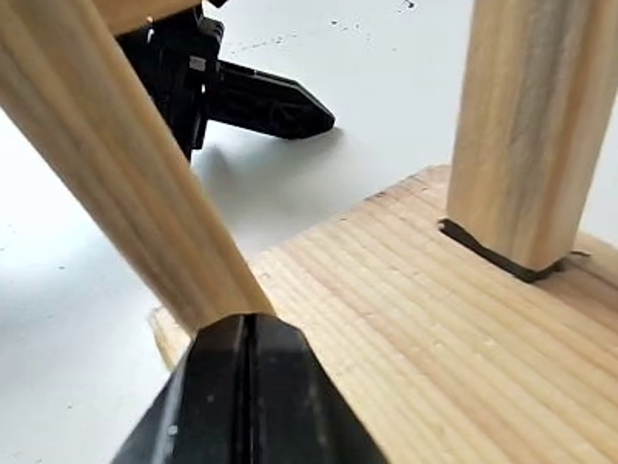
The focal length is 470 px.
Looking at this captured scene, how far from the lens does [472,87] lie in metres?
0.165

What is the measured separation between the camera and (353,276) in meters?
0.185

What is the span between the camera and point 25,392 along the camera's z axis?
0.170 meters

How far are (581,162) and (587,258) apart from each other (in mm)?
38

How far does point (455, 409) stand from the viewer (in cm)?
13.2

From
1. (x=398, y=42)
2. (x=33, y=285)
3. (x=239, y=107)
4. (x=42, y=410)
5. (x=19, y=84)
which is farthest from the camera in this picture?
(x=398, y=42)

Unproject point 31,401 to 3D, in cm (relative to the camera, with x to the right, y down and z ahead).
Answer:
(-10.8, 6.5, 16.6)

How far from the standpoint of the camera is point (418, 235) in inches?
7.85

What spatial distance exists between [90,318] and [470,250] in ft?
0.534

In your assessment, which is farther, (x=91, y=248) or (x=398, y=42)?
(x=398, y=42)

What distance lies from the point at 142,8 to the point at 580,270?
157 millimetres

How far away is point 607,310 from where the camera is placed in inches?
6.14

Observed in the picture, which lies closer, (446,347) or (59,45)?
(59,45)

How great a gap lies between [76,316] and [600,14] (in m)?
0.211

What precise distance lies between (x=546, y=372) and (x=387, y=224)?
3.51 inches

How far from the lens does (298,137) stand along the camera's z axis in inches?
11.47

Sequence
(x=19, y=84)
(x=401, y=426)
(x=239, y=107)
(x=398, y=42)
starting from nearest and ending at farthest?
(x=19, y=84) → (x=401, y=426) → (x=239, y=107) → (x=398, y=42)

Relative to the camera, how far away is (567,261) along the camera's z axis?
176mm

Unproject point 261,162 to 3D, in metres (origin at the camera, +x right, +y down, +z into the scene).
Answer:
(-0.029, -0.040, 0.280)

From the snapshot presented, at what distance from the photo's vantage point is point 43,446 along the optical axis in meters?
0.151

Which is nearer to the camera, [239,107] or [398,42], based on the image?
[239,107]

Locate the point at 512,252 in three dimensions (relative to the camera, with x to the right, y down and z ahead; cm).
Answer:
(7.2, 0.8, 17.5)

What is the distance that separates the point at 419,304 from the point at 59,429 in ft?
0.453
